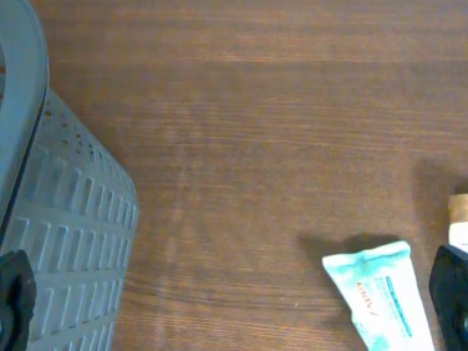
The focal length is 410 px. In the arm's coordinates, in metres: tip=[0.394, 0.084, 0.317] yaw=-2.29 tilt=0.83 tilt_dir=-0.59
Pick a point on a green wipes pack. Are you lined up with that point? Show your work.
Green wipes pack: pixel (371, 274)
Going straight down, the gripper lands at: (280, 279)
Gap right in the image ≈ 0.083 m
Gap up in the image ≈ 0.005 m
Image right, in the arm's axes = (cos(yaw), sin(yaw)) = (cos(-2.29), sin(-2.29)) = (-0.659, -0.752)
Image up, in the arm's axes = (-sin(yaw), cos(yaw)) = (0.752, -0.659)
Move = gap right × image right + gap up × image up = 0.083 × (-0.659, -0.752) + 0.005 × (0.752, -0.659) = (-0.051, -0.066) m
Target = tip + move = (0.394, 0.084) + (-0.051, -0.066) = (0.343, 0.018) m
Distance to move = √((-0.051)² + (-0.066)²) = 0.083 m
Lined up (within 0.02 m)? 0.083 ≥ 0.02, so no
